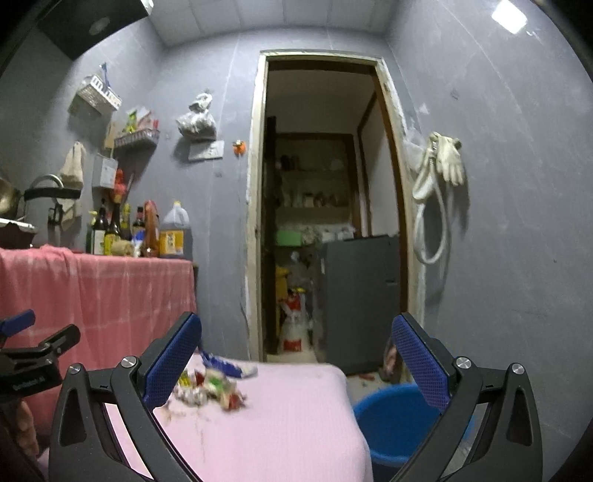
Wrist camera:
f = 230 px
Camera distance of the blue bucket at pixel (393, 426)? (Unit: mm) Answer: roughly 418 mm
Work out whether the doorway at pixel (326, 223) or the grey appliance at pixel (363, 297) is the more distant one. Answer: the doorway
How far back from the lens is the hose at pixel (433, 177)? (Unit: mm) Answer: roughly 764 mm
Estimate the true distance between the grey appliance at pixel (363, 297) and the blue bucket at pixel (393, 426). (Unit: mm) Answer: roughly 872 mm
Checking: how far is point (241, 260) from my camera right now? (Unit: mm) Answer: roughly 904 mm
